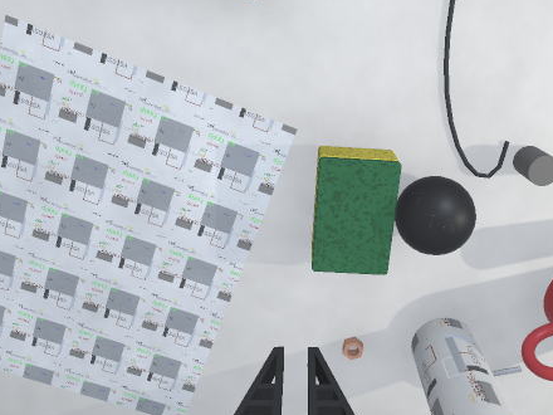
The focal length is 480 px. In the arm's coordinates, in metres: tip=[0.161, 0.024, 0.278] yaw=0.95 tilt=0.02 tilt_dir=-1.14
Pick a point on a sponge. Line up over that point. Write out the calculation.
Sponge: at (355, 209)
Going straight down, the gripper lands at: (302, 192)
Error right in the picture ≈ 0.037 m
Error up in the picture ≈ 0.002 m
Picture right, in the arm's axes = (cos(yaw), sin(yaw)) = (cos(0.95), sin(0.95)) = (0.582, 0.813)
Picture up, in the arm's axes = (-sin(yaw), cos(yaw)) = (-0.813, 0.582)
Move = error right * picture right + error up * picture up = 0.037 * (0.582, 0.813) + 0.002 * (-0.813, 0.582) = (0.020, 0.031) m
Target = tip + move = (0.161, 0.024) + (0.020, 0.031) = (0.181, 0.055) m
Length of the move = sqrt(0.020^2 + 0.031^2) = 0.037 m
Lined up already (within 0.02 m)? 0.037 >= 0.02, so no
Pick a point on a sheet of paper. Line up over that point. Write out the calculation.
Sheet of paper: at (108, 223)
Going straight down, the gripper lands at: (302, 192)
Error right in the picture ≈ -0.151 m
Error up in the picture ≈ -0.029 m
Picture right, in the arm's axes = (cos(yaw), sin(yaw)) = (cos(0.95), sin(0.95)) = (0.582, 0.813)
Picture up, in the arm's axes = (-sin(yaw), cos(yaw)) = (-0.813, 0.582)
Move = error right * picture right + error up * picture up = -0.151 * (0.582, 0.813) + (-0.029) * (-0.813, 0.582) = (-0.064, -0.140) m
Target = tip + move = (0.161, 0.024) + (-0.064, -0.140) = (0.097, -0.116) m
Length of the move = sqrt((-0.064)^2 + (-0.140)^2) = 0.154 m
Lined up already (within 0.02 m)? 0.154 >= 0.02, so no
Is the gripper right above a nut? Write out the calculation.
Nut: at (352, 352)
Going straight down, the gripper lands at: (302, 192)
Error right in the picture ≈ 0.046 m
Error up in the picture ≈ -0.144 m
Picture right, in the arm's axes = (cos(yaw), sin(yaw)) = (cos(0.95), sin(0.95)) = (0.582, 0.813)
Picture up, in the arm's axes = (-sin(yaw), cos(yaw)) = (-0.813, 0.582)
Move = error right * picture right + error up * picture up = 0.046 * (0.582, 0.813) + (-0.144) * (-0.813, 0.582) = (0.144, -0.046) m
Target = tip + move = (0.161, 0.024) + (0.144, -0.046) = (0.305, -0.022) m
Length of the move = sqrt(0.144^2 + (-0.046)^2) = 0.151 m
Lined up (within 0.02 m)? 0.151 >= 0.02, so no
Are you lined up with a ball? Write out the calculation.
Ball: at (435, 215)
Going straight down, the gripper lands at: (302, 192)
Error right in the picture ≈ 0.088 m
Error up in the picture ≈ 0.005 m (measured in the arm's xy plane; from this camera angle, the point appears below the landing spot)
Picture right, in the arm's axes = (cos(yaw), sin(yaw)) = (cos(0.95), sin(0.95)) = (0.582, 0.813)
Picture up, in the arm's axes = (-sin(yaw), cos(yaw)) = (-0.813, 0.582)
Move = error right * picture right + error up * picture up = 0.088 * (0.582, 0.813) + 0.005 * (-0.813, 0.582) = (0.047, 0.074) m
Target = tip + move = (0.161, 0.024) + (0.047, 0.074) = (0.208, 0.098) m
Length of the move = sqrt(0.047^2 + 0.074^2) = 0.088 m
Lined up (within 0.02 m)? 0.088 >= 0.02, so no
